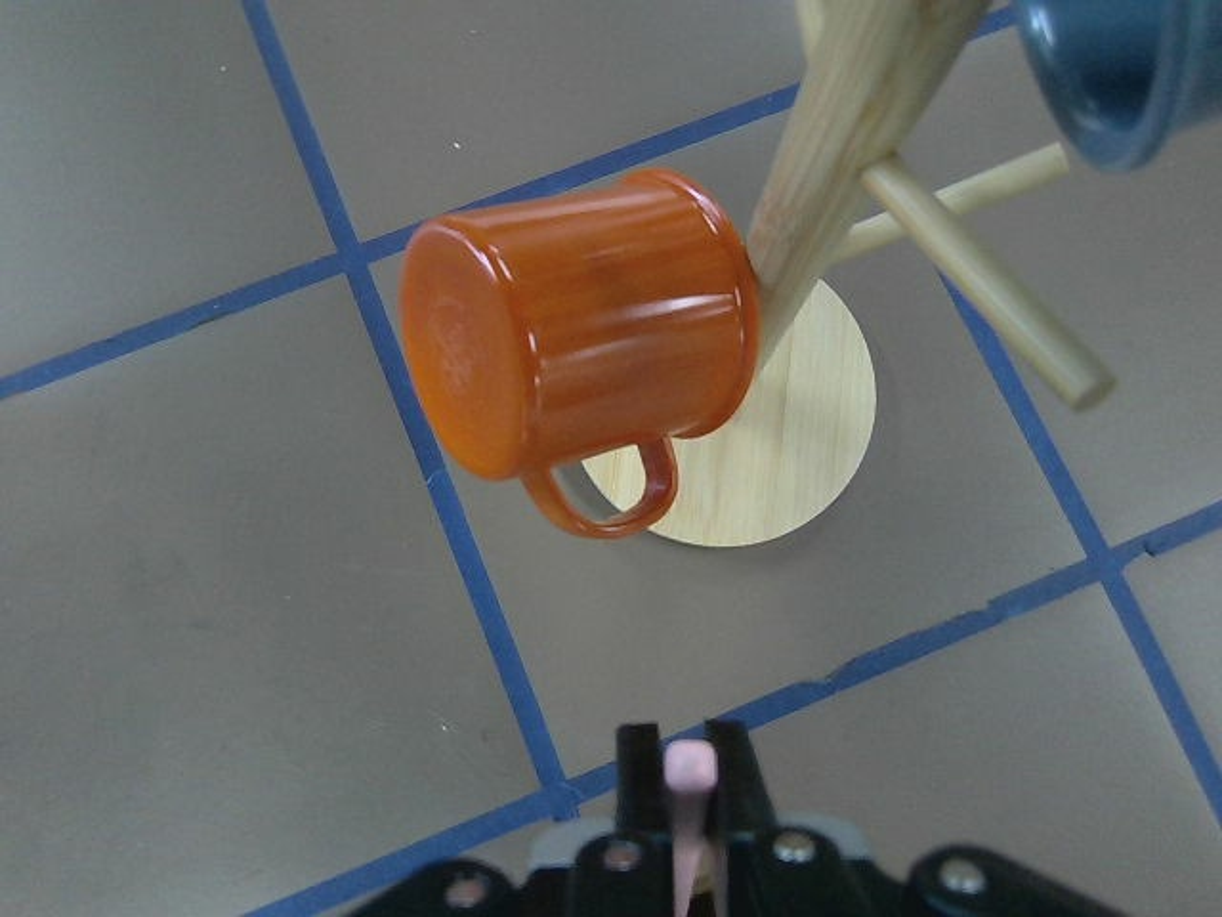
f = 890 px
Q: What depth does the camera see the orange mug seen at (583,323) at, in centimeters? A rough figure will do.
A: It's about 20cm away.
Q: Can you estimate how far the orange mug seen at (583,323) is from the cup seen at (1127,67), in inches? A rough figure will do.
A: It comes to 4in.
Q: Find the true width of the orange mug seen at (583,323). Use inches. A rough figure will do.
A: The orange mug seen at (583,323): about 4in.
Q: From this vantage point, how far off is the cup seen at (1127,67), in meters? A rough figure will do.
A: Looks like 0.13m.
